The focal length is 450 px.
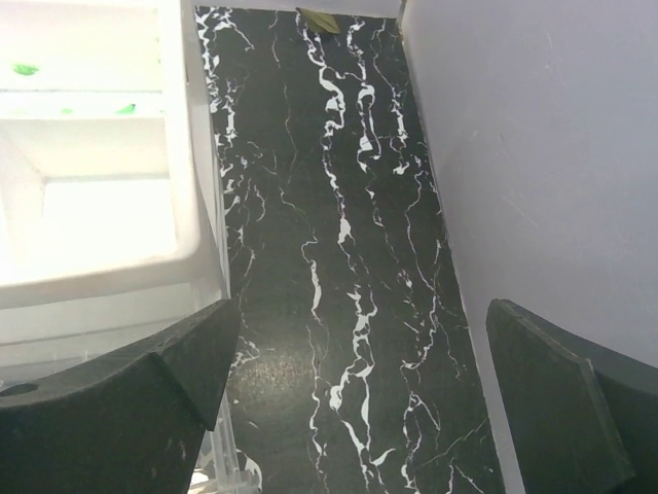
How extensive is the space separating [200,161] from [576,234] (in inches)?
8.49

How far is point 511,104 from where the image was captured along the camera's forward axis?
1.054 feet

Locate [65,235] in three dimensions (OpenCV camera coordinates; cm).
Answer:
(-11.2, -0.5, 20.0)

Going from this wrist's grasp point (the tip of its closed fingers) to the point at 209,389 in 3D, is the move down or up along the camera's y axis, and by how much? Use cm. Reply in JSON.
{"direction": "down", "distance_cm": 1.9}

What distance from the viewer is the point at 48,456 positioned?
6.5 cm

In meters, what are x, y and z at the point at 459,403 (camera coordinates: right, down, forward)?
(0.122, 0.146, 0.405)

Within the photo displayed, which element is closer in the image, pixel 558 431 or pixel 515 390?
pixel 558 431

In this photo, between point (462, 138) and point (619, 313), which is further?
point (462, 138)

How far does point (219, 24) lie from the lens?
1.753 ft

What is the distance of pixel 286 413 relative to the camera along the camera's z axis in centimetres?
38.4

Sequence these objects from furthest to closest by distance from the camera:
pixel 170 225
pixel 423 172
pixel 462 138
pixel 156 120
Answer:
pixel 423 172, pixel 462 138, pixel 170 225, pixel 156 120

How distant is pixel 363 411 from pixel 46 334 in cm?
25.1

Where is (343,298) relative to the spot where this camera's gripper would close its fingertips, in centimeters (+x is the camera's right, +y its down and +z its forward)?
(0.4, 2.9, 28.0)

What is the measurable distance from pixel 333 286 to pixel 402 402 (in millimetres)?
125

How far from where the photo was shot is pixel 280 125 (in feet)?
1.62

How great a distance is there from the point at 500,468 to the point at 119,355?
1.288ft

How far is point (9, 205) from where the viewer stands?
0.608 feet

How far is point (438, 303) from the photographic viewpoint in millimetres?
439

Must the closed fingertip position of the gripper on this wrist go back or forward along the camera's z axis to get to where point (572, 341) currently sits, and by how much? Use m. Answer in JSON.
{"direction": "back", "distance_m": 0.052}

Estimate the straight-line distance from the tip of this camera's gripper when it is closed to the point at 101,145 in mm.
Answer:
134

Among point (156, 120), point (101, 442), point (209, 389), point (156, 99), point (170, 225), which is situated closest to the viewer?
point (101, 442)

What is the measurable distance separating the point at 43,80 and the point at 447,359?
1.208 feet

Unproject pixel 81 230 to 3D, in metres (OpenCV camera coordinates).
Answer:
(-0.107, -0.007, 0.203)

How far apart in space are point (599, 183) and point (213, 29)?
464 mm

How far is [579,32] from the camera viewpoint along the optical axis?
0.24m

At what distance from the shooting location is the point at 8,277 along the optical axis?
178 mm

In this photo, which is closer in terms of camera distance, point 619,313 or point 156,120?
point 156,120
